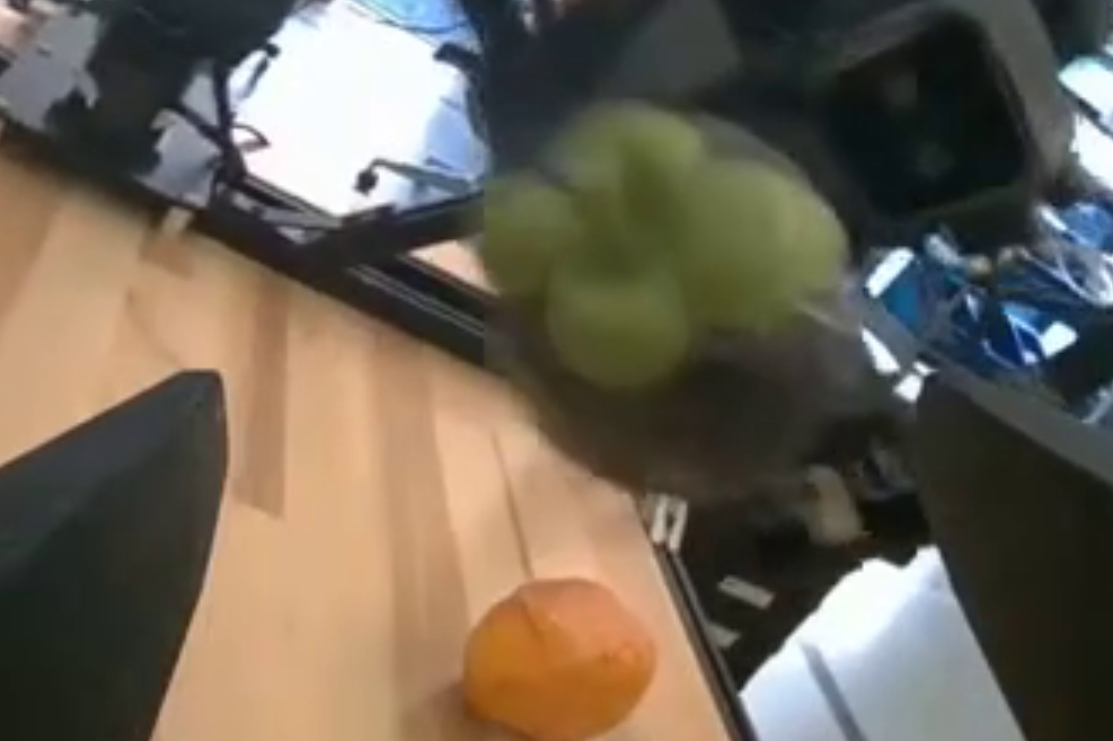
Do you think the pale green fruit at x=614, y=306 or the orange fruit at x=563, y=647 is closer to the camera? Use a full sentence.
When the pale green fruit at x=614, y=306 and the orange fruit at x=563, y=647 are compared by distance to the camera, the closer is the pale green fruit.
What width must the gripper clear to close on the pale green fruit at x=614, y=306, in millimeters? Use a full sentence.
In reality, the pale green fruit at x=614, y=306 is 24 mm wide.
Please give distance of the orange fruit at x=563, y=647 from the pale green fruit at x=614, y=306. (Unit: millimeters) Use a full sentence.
The orange fruit at x=563, y=647 and the pale green fruit at x=614, y=306 sit about 271 mm from each other.
